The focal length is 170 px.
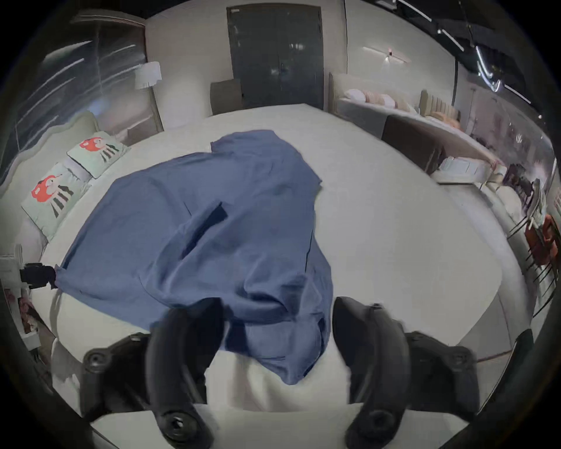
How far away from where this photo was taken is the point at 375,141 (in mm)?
441

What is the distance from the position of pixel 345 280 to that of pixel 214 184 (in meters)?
0.261

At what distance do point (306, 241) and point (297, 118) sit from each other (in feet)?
2.242

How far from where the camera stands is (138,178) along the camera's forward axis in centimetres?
36.4

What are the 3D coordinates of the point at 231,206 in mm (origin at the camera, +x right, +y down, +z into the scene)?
(-69, -26, 227)

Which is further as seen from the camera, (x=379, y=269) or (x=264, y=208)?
(x=264, y=208)

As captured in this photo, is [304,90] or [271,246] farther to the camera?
[304,90]

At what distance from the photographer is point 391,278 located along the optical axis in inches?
6.07

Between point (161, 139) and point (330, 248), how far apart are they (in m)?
1.107

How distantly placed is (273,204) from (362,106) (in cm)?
223.1

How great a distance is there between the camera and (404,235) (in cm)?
19.1

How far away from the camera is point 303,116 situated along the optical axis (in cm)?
68.9

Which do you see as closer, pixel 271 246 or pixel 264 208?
pixel 271 246

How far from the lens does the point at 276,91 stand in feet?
6.970

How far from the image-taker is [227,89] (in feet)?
4.553

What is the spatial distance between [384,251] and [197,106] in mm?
3005

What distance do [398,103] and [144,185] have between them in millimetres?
3410

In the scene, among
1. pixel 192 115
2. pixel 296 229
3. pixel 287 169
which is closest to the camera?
pixel 296 229

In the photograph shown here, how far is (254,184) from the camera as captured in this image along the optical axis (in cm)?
26.8

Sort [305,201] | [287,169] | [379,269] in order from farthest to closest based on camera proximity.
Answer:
1. [287,169]
2. [305,201]
3. [379,269]

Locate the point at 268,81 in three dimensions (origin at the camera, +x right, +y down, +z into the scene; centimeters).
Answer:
(-19.0, -228.6, 199.1)

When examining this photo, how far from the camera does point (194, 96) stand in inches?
73.27

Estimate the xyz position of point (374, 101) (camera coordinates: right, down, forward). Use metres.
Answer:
(1.433, -1.888, 1.797)
